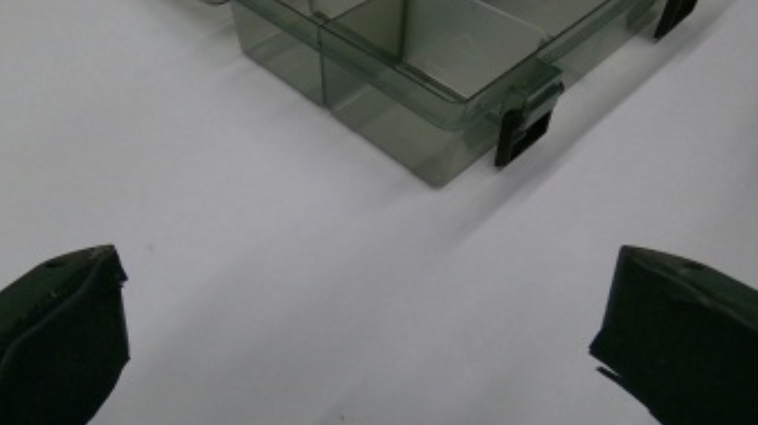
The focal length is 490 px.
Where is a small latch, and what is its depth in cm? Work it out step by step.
Position in the image: (525, 122)
Endpoints: (497, 150), (560, 86)
Span in pixels = sqrt((560 - 497)^2 + (150 - 86)^2) = 90 px
True span: about 3.0 cm
Distance = focal length * true span / span in pixels = 490 * 3.0 / 90 = 16.3 cm
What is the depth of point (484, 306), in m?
0.157
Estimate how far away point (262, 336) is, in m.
0.155
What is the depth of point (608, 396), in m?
0.139
